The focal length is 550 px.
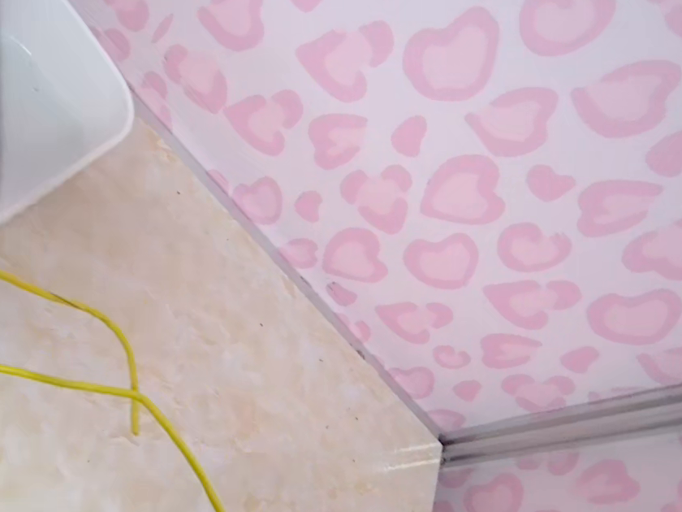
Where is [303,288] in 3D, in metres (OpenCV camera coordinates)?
(-0.049, 0.038, 0.658)

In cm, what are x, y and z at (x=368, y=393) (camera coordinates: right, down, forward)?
(2.6, 15.5, 66.9)

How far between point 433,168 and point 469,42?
0.351 feet

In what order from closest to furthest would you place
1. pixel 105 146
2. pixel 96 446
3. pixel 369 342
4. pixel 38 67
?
1. pixel 96 446
2. pixel 105 146
3. pixel 38 67
4. pixel 369 342

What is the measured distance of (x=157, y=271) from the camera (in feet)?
1.61

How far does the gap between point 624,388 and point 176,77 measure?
22.33 inches

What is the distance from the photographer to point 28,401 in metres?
0.35

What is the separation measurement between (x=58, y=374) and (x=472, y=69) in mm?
413

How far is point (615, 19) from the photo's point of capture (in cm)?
49.2

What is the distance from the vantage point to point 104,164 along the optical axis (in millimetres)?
490

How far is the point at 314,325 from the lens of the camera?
25.19 inches

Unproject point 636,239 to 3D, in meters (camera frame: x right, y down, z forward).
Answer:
(0.245, -0.007, 0.585)

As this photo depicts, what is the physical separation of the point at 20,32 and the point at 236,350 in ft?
1.11

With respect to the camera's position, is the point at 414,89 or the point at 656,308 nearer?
the point at 414,89

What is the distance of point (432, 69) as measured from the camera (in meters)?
0.53

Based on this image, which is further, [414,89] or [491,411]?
[491,411]

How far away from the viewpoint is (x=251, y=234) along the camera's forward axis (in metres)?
0.62

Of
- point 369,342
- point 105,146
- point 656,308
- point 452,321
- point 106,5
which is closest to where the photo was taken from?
point 105,146

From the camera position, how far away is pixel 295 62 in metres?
0.54

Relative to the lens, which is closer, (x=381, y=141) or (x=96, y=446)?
(x=96, y=446)

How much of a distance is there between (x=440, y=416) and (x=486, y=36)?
448mm

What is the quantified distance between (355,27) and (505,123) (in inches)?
5.92

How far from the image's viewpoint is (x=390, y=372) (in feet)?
2.45
